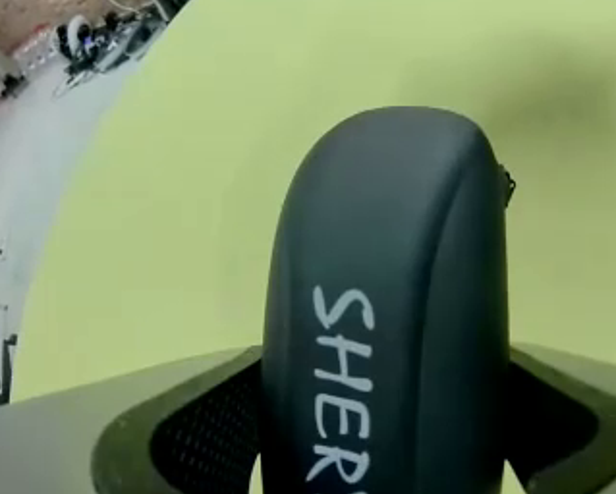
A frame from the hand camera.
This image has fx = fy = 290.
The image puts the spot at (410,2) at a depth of 203mm.
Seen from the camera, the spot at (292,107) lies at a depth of 202mm.
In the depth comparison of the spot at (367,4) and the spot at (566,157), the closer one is the spot at (566,157).
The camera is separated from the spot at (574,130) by 130mm.
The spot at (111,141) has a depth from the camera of 258mm.
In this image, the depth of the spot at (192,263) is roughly 184mm.
